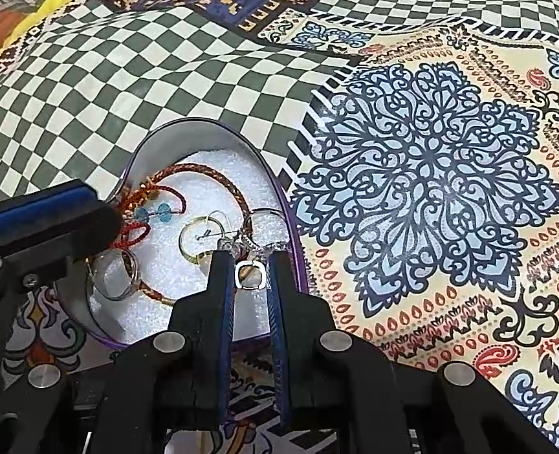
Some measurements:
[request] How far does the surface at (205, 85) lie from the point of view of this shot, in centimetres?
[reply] About 20.5 cm
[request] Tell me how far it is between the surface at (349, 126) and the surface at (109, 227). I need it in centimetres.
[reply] About 11.7 cm
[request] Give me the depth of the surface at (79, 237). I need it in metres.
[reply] About 0.115 m
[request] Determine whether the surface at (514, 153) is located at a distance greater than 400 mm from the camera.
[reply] No
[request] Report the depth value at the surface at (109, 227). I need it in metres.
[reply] About 0.124 m
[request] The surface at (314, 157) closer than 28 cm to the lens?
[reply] Yes
